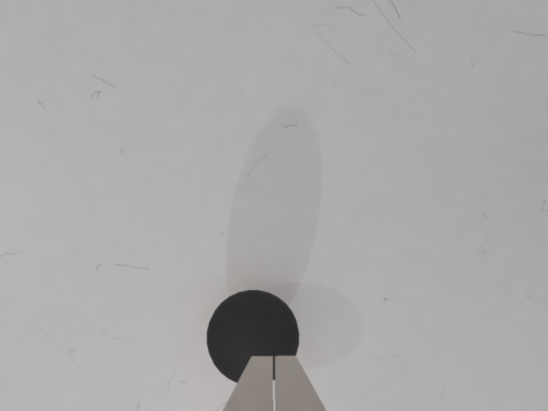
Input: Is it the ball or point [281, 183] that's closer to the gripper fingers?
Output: the ball
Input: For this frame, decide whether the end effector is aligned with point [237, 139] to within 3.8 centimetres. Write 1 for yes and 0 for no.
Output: 0
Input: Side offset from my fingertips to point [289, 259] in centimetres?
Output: 0.8 centimetres to the right
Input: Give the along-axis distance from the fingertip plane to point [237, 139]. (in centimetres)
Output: 11.7 centimetres
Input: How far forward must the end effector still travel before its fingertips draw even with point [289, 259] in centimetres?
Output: 11.7 centimetres
